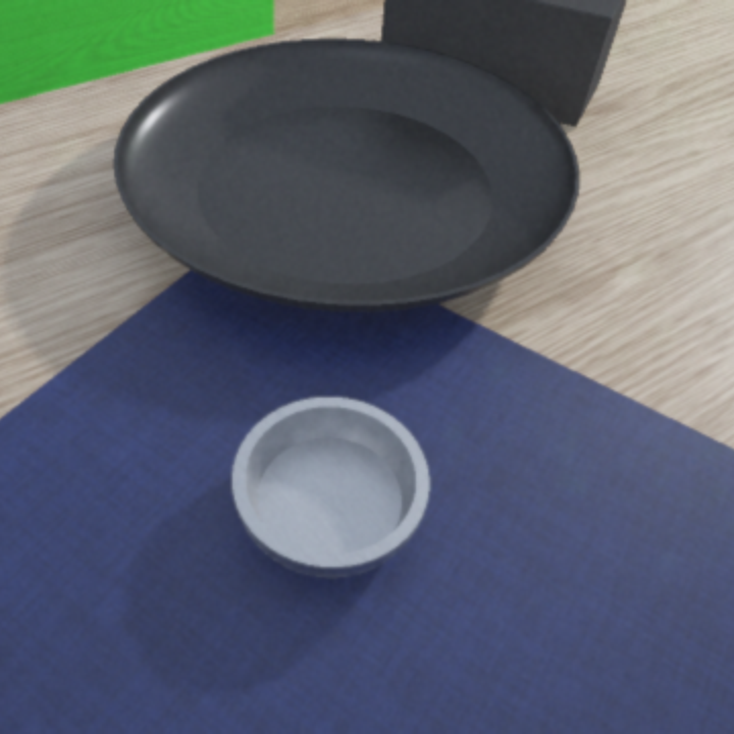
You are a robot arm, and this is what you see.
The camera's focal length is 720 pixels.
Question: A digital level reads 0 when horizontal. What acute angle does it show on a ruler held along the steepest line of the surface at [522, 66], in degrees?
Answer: 90 deg

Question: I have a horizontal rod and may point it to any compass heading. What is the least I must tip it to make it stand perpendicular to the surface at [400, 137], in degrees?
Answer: 90 deg

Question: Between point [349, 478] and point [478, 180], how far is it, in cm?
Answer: 17 cm

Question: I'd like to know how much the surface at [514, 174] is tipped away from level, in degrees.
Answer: 22 deg

